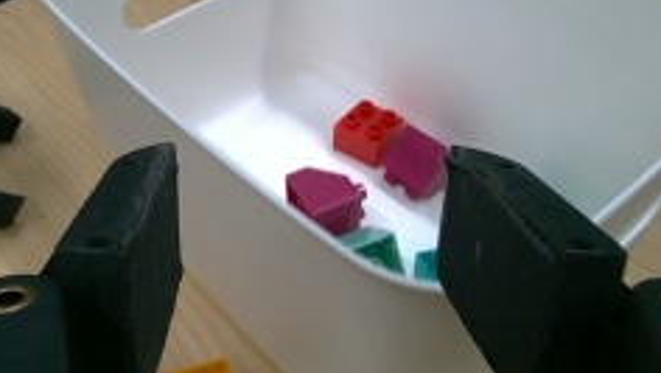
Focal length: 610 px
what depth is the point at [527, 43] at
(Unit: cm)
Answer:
30.2 cm.
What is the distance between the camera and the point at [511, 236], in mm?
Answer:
The point at [511, 236] sits about 86 mm away.
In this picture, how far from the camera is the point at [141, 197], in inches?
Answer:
Roughly 3.3 in.
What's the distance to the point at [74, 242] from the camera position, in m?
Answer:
Roughly 0.072 m.
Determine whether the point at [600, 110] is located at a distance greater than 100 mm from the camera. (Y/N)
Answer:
Y
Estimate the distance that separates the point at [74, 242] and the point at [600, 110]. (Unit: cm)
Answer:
approx 26.9 cm
